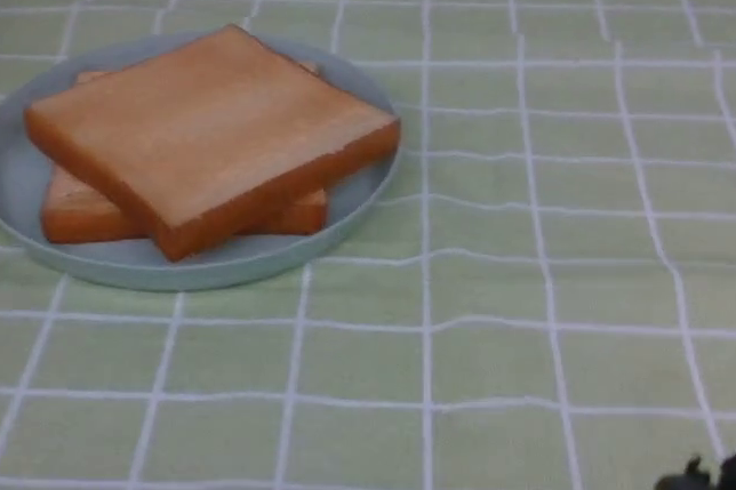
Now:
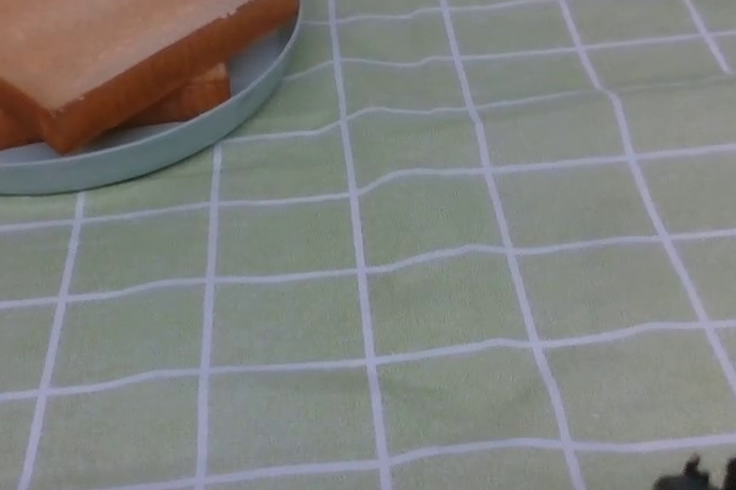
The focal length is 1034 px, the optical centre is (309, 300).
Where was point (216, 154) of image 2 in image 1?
[306, 272]
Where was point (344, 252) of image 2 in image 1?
[414, 387]
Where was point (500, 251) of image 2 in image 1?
[555, 406]
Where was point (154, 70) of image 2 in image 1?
[261, 192]
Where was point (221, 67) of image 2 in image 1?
[321, 193]
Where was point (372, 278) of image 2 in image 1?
[436, 415]
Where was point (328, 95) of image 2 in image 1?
[412, 228]
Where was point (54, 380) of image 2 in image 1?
[142, 475]
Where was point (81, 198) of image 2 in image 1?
[181, 298]
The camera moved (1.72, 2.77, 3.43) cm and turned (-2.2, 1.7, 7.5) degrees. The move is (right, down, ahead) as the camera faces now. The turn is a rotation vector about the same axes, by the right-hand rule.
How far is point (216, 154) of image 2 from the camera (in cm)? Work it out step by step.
Match in image 1: (306, 272)
Lens distortion: small
Without the rotation = (306, 272) rotated by (2.2, -1.7, -7.5) degrees = (269, 235)
Shift in y = 235 - 154 = 81 px
Pixels from centre = 235 - 300 = -65 px
Depth = (focal length · move down - pixels from centre · move ahead) / shift = (1034 · 2.77 - (-65) · 3.43) / 81 = (2864.18 - (-222.95)) / 81 = 3087.13 / 81 = 38.1 cm
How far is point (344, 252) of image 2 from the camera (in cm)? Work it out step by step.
Match in image 1: (414, 387)
Lens distortion: small
Without the rotation = (414, 387) rotated by (2.2, -1.7, -7.5) degrees = (391, 335)
Shift in y = 335 - 252 = 83 px
Pixels from centre = 335 - 300 = 35 px
Depth = (focal length · move down - pixels from centre · move ahead) / shift = (1034 · 2.77 - 35 · 3.43) / 83 = (2864.18 - 120.05) / 83 = 2744.13 / 83 = 33.1 cm
